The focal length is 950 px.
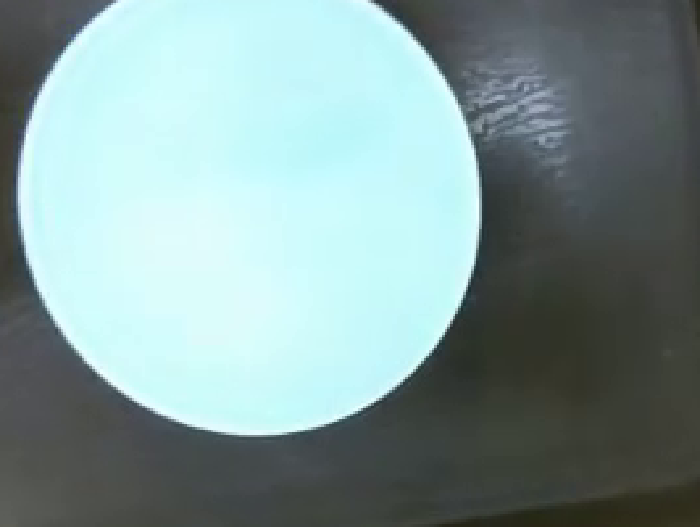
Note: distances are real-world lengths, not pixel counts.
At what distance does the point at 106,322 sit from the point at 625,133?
15.2cm

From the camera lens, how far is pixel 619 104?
0.264 metres

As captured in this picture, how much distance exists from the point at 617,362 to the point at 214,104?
0.465 feet

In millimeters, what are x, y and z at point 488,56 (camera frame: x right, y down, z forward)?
(39, -59, 265)

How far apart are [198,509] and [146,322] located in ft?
0.320

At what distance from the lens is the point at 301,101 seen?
8.70 inches

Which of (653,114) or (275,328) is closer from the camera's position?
(275,328)

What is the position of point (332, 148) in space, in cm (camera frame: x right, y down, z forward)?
(-0.4, -2.7, 22.2)

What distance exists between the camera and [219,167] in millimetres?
227

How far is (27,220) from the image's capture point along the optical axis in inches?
9.10

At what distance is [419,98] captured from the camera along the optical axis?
215mm

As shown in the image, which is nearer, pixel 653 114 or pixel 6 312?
pixel 653 114

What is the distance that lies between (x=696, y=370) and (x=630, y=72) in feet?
0.301

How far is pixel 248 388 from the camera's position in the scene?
23.5 cm

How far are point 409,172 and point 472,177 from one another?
1.5cm

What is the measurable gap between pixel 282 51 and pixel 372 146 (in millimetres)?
30

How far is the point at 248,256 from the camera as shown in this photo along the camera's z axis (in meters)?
0.230

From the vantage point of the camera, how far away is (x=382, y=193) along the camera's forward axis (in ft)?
0.727

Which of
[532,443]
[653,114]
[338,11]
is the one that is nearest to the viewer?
[338,11]

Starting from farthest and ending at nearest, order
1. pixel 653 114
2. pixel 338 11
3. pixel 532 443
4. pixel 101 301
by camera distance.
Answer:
1. pixel 532 443
2. pixel 653 114
3. pixel 101 301
4. pixel 338 11

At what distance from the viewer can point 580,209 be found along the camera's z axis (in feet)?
0.890

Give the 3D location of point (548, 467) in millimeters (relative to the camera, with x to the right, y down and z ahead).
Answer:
(62, 63, 288)

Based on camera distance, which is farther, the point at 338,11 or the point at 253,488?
the point at 253,488
